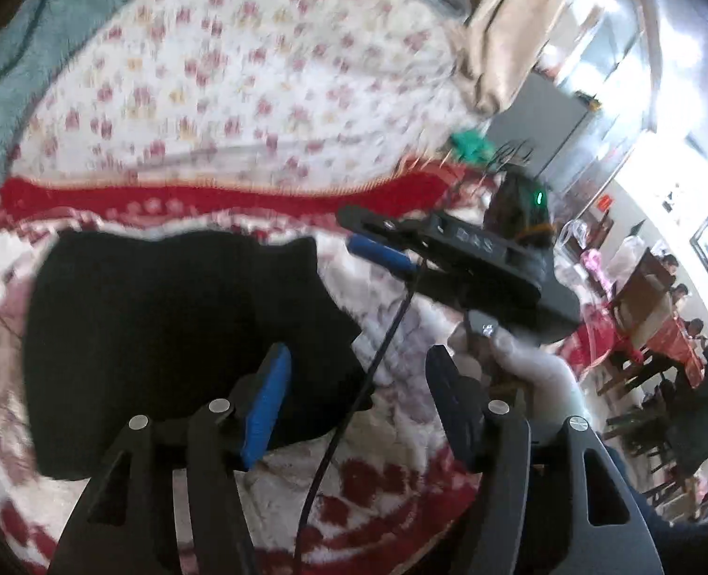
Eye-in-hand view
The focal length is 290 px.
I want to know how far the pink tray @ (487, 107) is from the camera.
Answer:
I can't see the pink tray here.
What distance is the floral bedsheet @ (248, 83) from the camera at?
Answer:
It's 34.7 centimeters away.
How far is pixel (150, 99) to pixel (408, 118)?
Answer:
Best guess: 49.5 centimeters.
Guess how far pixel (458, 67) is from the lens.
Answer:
About 53.8 centimeters from the camera.
